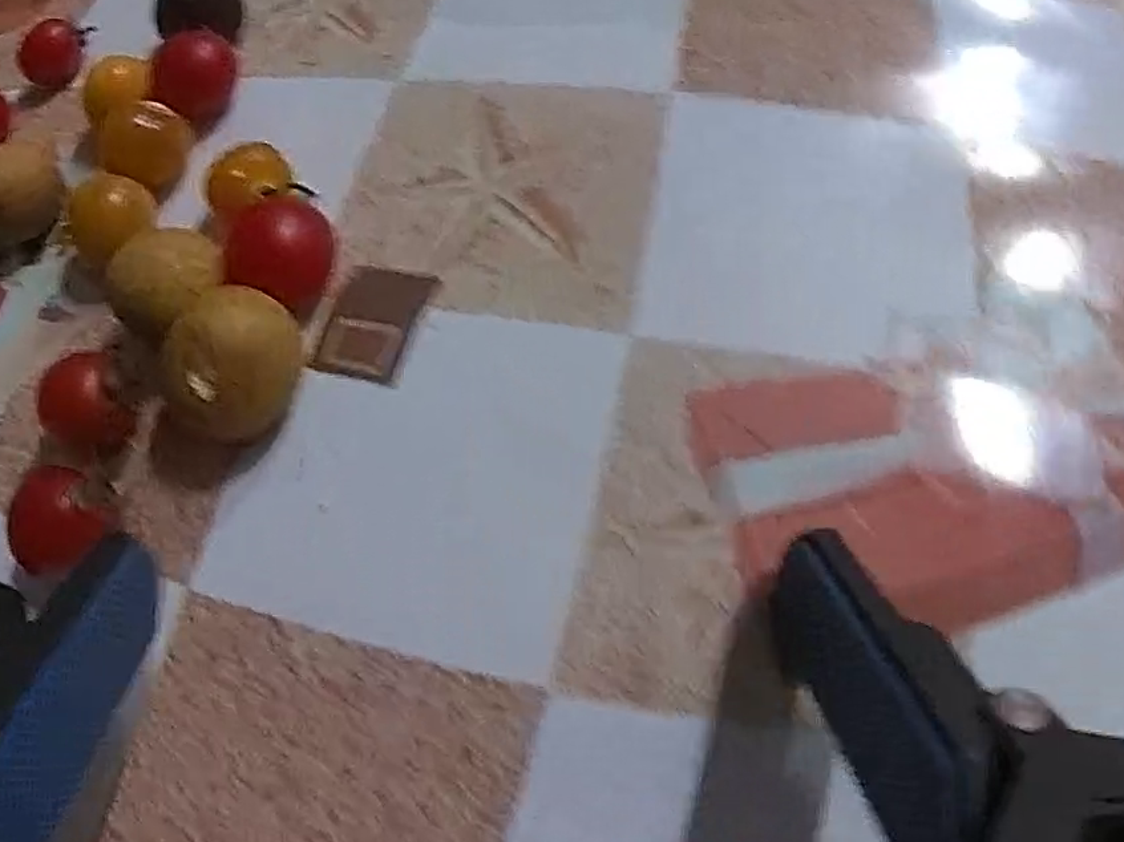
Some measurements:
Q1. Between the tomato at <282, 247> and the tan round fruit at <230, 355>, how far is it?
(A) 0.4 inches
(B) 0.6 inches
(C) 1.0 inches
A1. C

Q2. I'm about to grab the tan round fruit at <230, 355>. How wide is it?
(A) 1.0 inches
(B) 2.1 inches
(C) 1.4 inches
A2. A

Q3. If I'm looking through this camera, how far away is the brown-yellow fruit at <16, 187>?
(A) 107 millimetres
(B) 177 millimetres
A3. B

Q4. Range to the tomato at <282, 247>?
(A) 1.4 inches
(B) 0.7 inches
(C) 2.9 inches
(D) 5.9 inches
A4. D

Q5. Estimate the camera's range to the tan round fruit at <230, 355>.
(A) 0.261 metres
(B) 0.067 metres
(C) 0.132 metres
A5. C

